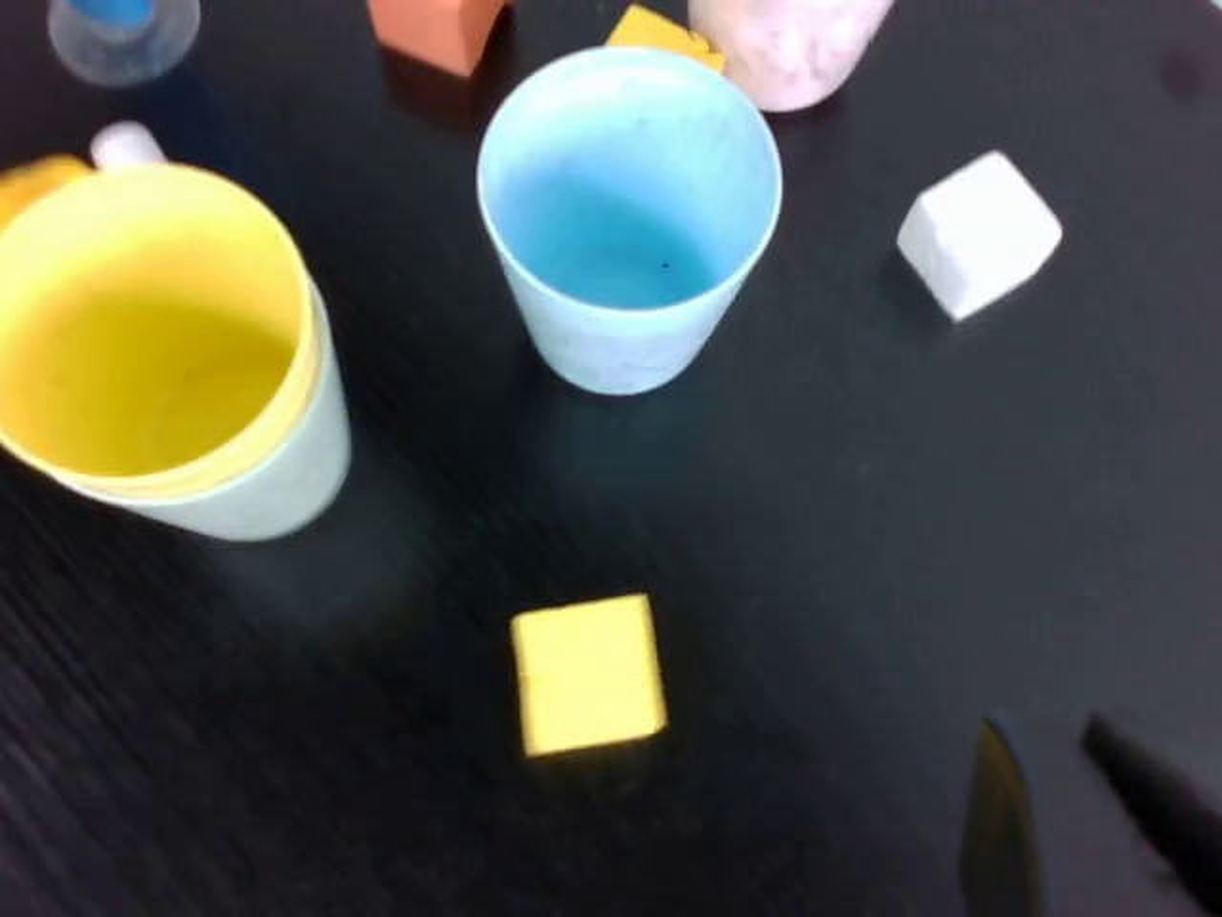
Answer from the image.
In this picture, how far from the camera is the yellow block (centimetres)? No need to be exact.

33cm

Tell me if the yellow block would slide into a 6cm opening without touching the sides. True or false?

True

